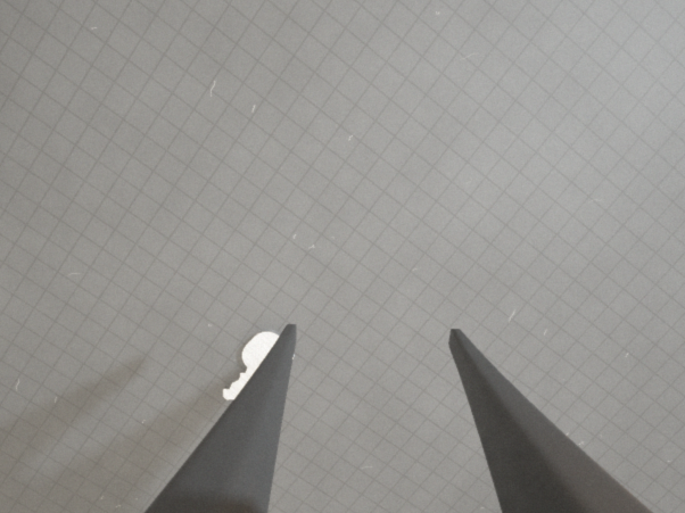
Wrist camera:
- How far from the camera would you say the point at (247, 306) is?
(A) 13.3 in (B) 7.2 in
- B
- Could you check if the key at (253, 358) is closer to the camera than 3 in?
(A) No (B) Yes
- A
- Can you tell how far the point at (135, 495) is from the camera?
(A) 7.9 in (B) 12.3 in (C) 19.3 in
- A
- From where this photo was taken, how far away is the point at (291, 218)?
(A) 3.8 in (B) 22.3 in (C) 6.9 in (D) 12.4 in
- C
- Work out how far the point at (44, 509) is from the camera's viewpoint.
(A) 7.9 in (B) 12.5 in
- A
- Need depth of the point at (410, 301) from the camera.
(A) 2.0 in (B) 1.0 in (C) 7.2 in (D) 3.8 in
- C
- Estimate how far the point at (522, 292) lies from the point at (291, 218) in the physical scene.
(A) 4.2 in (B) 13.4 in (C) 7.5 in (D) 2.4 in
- A
